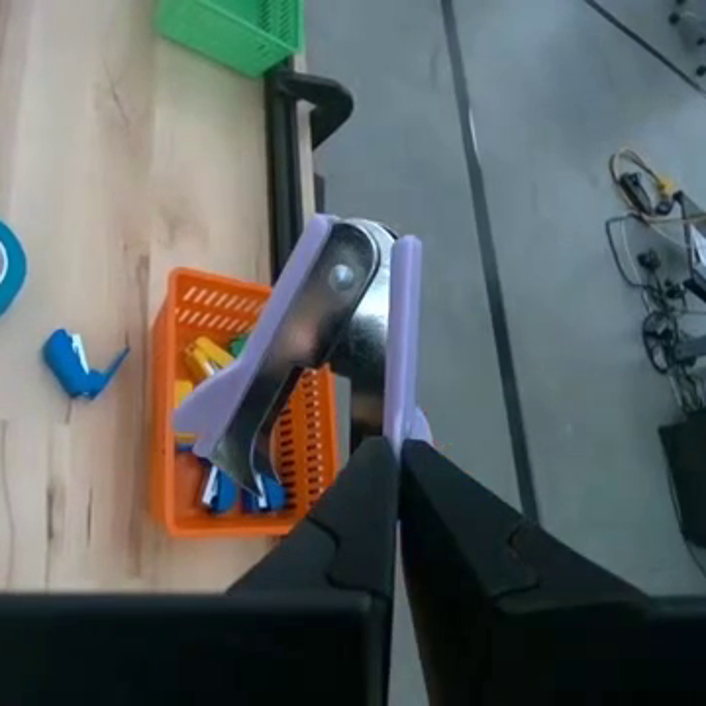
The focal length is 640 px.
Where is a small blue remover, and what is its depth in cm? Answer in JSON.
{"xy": [81, 363], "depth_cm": 36.3}
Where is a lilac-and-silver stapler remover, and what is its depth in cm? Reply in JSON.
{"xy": [340, 322], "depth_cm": 11.4}
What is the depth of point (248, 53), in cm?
50.2
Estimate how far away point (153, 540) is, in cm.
37.4
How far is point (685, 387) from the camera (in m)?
2.741
